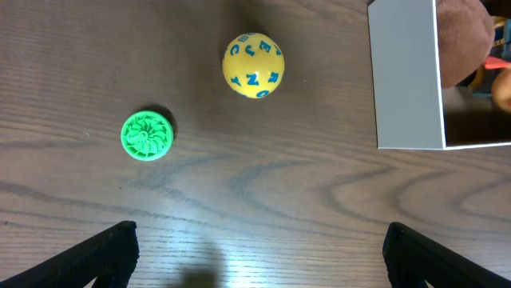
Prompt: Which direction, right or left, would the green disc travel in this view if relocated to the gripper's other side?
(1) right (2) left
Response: 1

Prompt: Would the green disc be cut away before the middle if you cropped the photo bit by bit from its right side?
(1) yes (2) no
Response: 2

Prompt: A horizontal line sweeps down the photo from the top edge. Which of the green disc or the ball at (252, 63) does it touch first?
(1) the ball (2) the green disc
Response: 1

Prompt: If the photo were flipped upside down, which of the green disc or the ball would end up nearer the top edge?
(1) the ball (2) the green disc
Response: 2

